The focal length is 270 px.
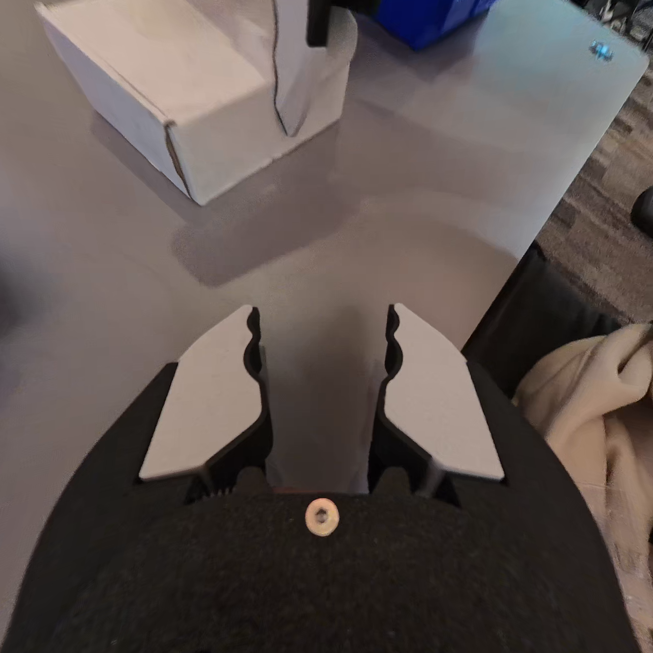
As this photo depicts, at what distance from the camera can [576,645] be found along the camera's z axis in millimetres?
36

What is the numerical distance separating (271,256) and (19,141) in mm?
180

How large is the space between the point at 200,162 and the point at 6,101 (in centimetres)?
15.4

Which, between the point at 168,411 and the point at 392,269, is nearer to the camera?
the point at 168,411

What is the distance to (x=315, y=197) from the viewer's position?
208 mm

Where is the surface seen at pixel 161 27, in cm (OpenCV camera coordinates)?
(-9.7, -17.7, 16.2)

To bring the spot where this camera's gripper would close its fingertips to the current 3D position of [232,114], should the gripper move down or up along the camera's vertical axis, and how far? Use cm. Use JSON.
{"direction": "up", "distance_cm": 11.3}

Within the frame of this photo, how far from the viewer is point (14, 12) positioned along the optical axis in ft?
0.698

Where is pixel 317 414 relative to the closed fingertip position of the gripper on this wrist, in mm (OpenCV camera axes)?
(-4, 61, 15)

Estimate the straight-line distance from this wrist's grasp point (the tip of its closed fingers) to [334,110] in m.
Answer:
0.186

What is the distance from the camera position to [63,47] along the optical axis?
0.157 m

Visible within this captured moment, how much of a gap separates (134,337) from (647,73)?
3372 millimetres

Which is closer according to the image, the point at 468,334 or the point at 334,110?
the point at 468,334

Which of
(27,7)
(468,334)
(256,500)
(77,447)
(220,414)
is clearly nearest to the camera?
(256,500)

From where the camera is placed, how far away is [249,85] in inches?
6.24

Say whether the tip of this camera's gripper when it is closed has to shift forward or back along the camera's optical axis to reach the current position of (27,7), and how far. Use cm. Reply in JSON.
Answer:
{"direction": "forward", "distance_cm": 7.4}

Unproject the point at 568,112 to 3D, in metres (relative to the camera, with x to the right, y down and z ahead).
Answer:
(0.275, -0.243, 0.310)

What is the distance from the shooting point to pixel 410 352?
94 mm

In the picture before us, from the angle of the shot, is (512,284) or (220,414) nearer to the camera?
(220,414)

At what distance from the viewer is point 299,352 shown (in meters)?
0.168

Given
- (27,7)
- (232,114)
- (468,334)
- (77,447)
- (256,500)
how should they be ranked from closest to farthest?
(256,500) < (77,447) < (232,114) < (468,334) < (27,7)

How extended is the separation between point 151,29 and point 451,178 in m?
0.232

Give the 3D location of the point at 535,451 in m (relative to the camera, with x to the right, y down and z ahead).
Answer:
(0.049, 0.029, 0.064)

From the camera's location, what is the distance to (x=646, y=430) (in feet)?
0.660

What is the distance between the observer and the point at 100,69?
147 mm

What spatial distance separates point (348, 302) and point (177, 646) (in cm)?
16.3

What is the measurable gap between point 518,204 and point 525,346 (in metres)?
0.142
